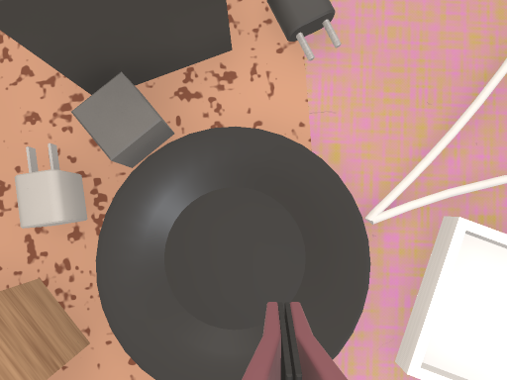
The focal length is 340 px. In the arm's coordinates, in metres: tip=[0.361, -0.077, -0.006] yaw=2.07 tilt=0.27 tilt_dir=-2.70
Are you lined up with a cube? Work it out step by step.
Cube: pixel (35, 333)
Where the gripper would land: (271, 281)
Gap right in the image ~ -0.128 m
Gap up in the image ~ -0.022 m
Image right, in the arm's axes = (cos(yaw), sin(yaw)) = (cos(2.07), sin(2.07)) = (-0.479, 0.878)
Image up, in the arm's axes = (-sin(yaw), cos(yaw)) = (-0.878, -0.479)
Move = gap right * image right + gap up * image up = -0.128 * (-0.479, 0.878) + (-0.022) * (-0.878, -0.479) = (0.081, -0.102) m
New position = tip + move = (0.361, -0.077) + (0.081, -0.102) = (0.442, -0.179) m
Length of the move = sqrt(0.081**2 + (-0.102)**2) = 0.130 m
Lined up (within 0.02 m)? 0.130 >= 0.02, so no
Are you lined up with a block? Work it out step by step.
Block: pixel (123, 122)
Where the gripper would land: (271, 281)
Gap right in the image ~ -0.083 m
Gap up in the image ~ 0.092 m
Image right, in the arm's axes = (cos(yaw), sin(yaw)) = (cos(2.07), sin(2.07)) = (-0.479, 0.878)
Image up, in the arm's axes = (-sin(yaw), cos(yaw)) = (-0.878, -0.479)
Move = gap right * image right + gap up * image up = -0.083 * (-0.479, 0.878) + 0.092 * (-0.878, -0.479) = (-0.041, -0.117) m
New position = tip + move = (0.361, -0.077) + (-0.041, -0.117) = (0.320, -0.194) m
Length of the move = sqrt((-0.041)**2 + (-0.117)**2) = 0.124 m
Lined up (within 0.02 m)? 0.124 >= 0.02, so no
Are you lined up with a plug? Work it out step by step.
Plug: pixel (49, 194)
Where the gripper would land: (271, 281)
Gap right in the image ~ -0.124 m
Gap up in the image ~ 0.053 m
Image right, in the arm's axes = (cos(yaw), sin(yaw)) = (cos(2.07), sin(2.07)) = (-0.479, 0.878)
Image up, in the arm's axes = (-sin(yaw), cos(yaw)) = (-0.878, -0.479)
Move = gap right * image right + gap up * image up = -0.124 * (-0.479, 0.878) + 0.053 * (-0.878, -0.479) = (0.013, -0.134) m
New position = tip + move = (0.361, -0.077) + (0.013, -0.134) = (0.374, -0.211) m
Length of the move = sqrt(0.013**2 + (-0.134)**2) = 0.135 m
Lined up (within 0.02 m)? 0.135 >= 0.02, so no
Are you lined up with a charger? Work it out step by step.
Charger: pixel (304, 20)
Where the gripper would land: (271, 281)
Gap right in the image ~ 0.019 m
Gap up in the image ~ 0.160 m
Image right, in the arm's axes = (cos(yaw), sin(yaw)) = (cos(2.07), sin(2.07)) = (-0.479, 0.878)
Image up, in the arm's axes = (-sin(yaw), cos(yaw)) = (-0.878, -0.479)
Move = gap right * image right + gap up * image up = 0.019 * (-0.479, 0.878) + 0.160 * (-0.878, -0.479) = (-0.150, -0.060) m
New position = tip + move = (0.361, -0.077) + (-0.150, -0.060) = (0.211, -0.137) m
Length of the move = sqrt((-0.150)**2 + (-0.060)**2) = 0.162 m
Lined up (within 0.02 m)? 0.162 >= 0.02, so no
